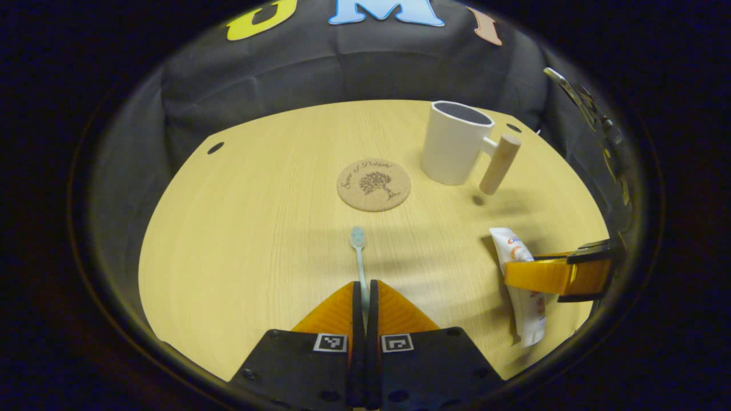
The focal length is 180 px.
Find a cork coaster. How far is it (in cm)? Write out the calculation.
Location: (374, 183)
Endpoints: (337, 185), (410, 185)
Span in pixels = 410 - 337 = 73 px
Actual span ~ 9.7 cm
Distance from the camera = focal length * actual span / span in pixels = 180 * 9.7 / 73 = 23.9 cm
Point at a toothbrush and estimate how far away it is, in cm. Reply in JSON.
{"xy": [356, 234], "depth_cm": 18.9}
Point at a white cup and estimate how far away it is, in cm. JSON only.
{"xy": [458, 126], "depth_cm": 16.2}
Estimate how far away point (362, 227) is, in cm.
20.3
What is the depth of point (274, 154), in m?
0.29
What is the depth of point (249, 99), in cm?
43.4
